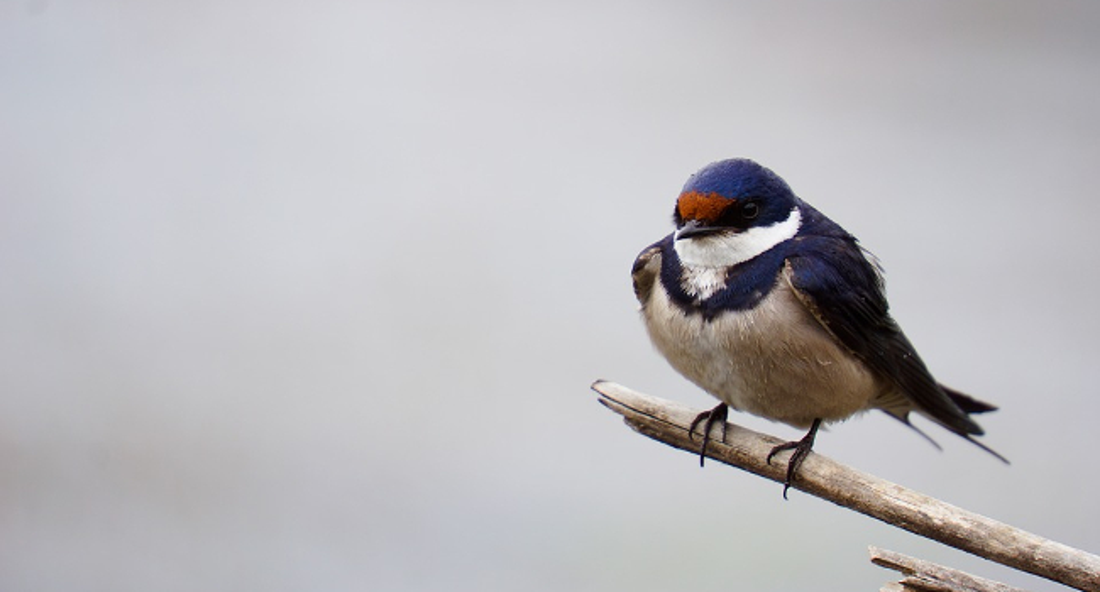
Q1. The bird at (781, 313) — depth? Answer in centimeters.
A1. 44 centimetres

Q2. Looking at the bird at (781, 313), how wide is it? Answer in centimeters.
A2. 6 centimetres

